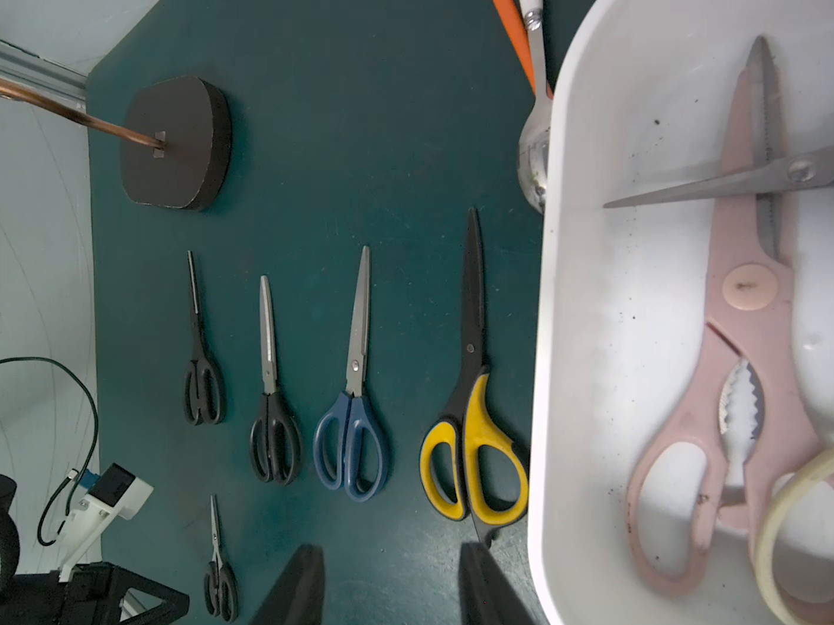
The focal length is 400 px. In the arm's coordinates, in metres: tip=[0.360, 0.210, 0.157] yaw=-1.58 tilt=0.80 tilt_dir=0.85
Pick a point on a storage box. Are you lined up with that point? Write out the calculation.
Storage box: pixel (591, 429)
Spot straight below the gripper: (556, 458)
Offset right in the image ≈ 0.021 m
Offset up in the image ≈ 0.019 m
Image right, in the arm's axes = (cos(yaw), sin(yaw)) = (cos(-1.58), sin(-1.58)) = (-0.009, -1.000)
Image up, in the arm's axes = (-sin(yaw), cos(yaw)) = (1.000, -0.009)
Move = offset right · image right + offset up · image up = 0.021 · (-0.009, -1.000) + 0.019 · (1.000, -0.009) = (0.019, -0.021) m
Target = tip + move = (0.360, 0.210) + (0.019, -0.021) = (0.379, 0.189) m
Distance to move = √(0.019² + (-0.021)²) = 0.028 m
Lined up (within 0.02 m)? 0.028 ≥ 0.02, so no
